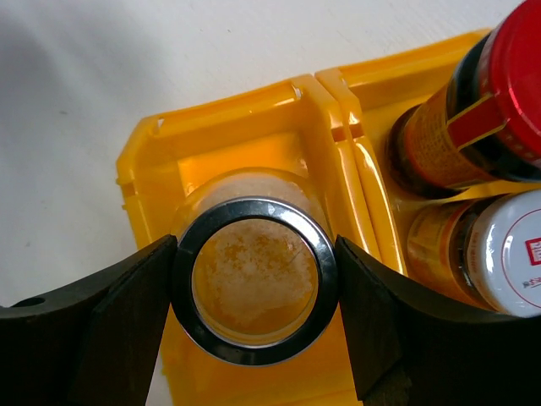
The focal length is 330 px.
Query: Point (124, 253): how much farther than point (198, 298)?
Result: ~0.116m
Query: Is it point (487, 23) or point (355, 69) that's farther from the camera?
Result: point (487, 23)
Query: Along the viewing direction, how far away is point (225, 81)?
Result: ~0.251m
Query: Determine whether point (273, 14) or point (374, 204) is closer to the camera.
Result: point (374, 204)
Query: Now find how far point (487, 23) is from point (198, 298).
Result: ~0.284m
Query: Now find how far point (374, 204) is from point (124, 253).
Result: ~0.184m
